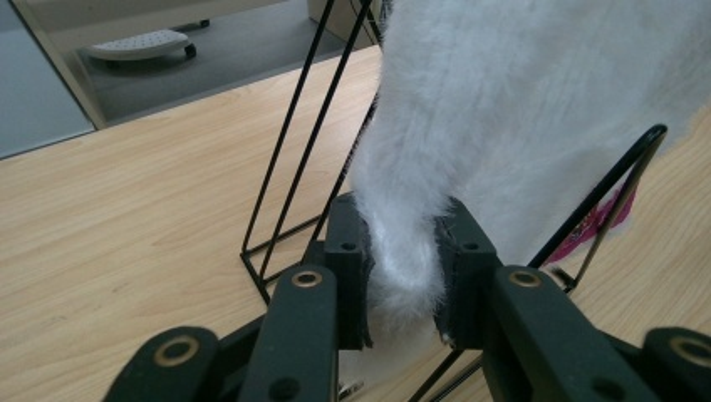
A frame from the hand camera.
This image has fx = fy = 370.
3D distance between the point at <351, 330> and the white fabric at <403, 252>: 0.022m
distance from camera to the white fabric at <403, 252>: 0.087m
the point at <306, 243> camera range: 0.287m
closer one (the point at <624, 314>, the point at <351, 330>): The point at <351, 330>
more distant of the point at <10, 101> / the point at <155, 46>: The point at <155, 46>
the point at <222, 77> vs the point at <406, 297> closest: The point at <406, 297>
